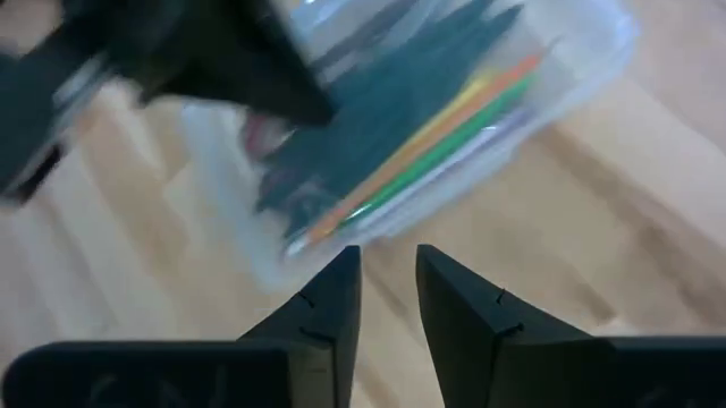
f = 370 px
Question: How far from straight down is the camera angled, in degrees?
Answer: 18

